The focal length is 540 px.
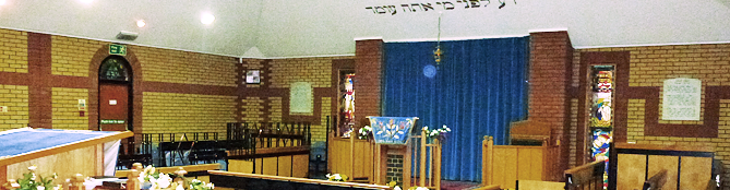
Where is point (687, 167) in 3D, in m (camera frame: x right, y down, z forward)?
(3.45, 0.78, 5.85)

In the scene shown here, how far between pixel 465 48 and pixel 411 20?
1.06m

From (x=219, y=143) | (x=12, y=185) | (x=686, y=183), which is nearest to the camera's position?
(x=12, y=185)

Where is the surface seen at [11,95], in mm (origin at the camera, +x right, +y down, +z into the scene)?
(-5134, 8, 7752)

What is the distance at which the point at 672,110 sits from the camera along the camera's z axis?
819 cm

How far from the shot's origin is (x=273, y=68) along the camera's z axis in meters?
11.5

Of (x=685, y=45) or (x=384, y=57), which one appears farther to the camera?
(x=384, y=57)

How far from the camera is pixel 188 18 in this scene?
8997 millimetres

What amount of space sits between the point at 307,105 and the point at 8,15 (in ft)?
17.8

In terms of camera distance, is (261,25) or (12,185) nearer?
(12,185)

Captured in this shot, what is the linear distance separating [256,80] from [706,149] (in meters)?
8.06

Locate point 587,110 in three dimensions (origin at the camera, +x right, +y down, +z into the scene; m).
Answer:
(3.58, 0.26, 8.79)

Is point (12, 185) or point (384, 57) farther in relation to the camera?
point (384, 57)

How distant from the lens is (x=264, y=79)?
11.5 meters

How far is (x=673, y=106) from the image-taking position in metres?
8.19

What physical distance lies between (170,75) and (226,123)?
1711mm

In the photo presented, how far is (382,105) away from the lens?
9749mm

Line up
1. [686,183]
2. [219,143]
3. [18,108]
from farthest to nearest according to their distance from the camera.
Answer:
1. [219,143]
2. [18,108]
3. [686,183]

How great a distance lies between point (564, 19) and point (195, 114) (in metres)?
6.83

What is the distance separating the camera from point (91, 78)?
8.71 m

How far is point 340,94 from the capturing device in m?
10.9

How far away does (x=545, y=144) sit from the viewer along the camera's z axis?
7735 mm

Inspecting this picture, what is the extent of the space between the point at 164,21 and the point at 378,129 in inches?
164
